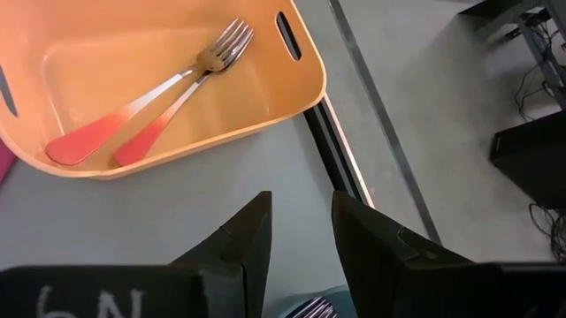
**left/right distance from the fingertips to the orange-handled fork at column 130, row 154
Round it.**
Left: 13 centimeters

**What's the distance to the yellow bin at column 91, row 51 from the camera position? Round it.**
23 centimeters

**Test item: indicate whether the yellow bin is located left or right of the gripper.**
Left

